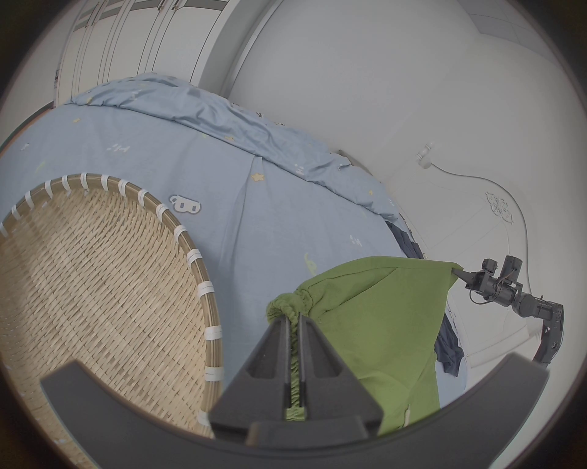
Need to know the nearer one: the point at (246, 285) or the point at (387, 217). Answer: Pretty sure it's the point at (246, 285).
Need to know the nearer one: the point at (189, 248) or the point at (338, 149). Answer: Pretty sure it's the point at (189, 248).
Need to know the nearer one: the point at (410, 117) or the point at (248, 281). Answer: Pretty sure it's the point at (248, 281).
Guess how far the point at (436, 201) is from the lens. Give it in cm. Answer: It's roughly 80.7 cm from the lens.
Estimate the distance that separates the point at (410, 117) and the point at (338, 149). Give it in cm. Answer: Best guess: 84.2 cm.
